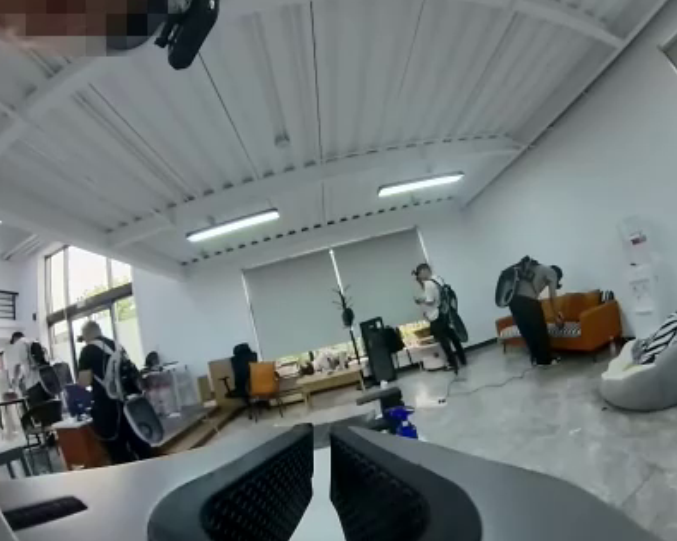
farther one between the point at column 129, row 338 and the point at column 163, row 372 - The point at column 129, row 338.
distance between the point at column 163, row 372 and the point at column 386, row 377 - 3.6 m.
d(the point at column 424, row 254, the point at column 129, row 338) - 6.3 m.
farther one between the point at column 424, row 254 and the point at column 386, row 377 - The point at column 424, row 254.
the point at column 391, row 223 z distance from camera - 4.8 m.
